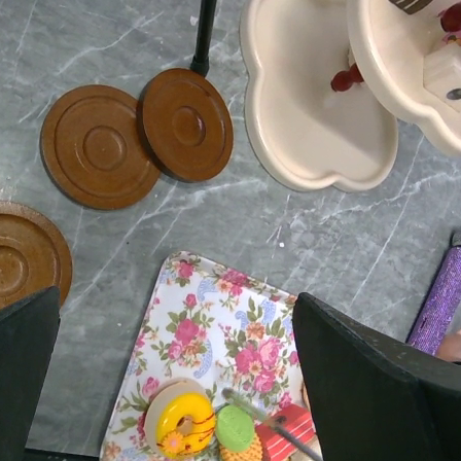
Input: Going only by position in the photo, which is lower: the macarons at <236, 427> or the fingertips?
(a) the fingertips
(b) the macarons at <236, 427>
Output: b
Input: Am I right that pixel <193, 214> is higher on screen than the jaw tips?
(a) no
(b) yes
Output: b
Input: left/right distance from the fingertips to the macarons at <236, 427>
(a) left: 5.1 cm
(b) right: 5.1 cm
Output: b
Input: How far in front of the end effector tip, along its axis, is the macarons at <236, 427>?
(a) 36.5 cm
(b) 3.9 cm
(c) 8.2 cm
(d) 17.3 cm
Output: b
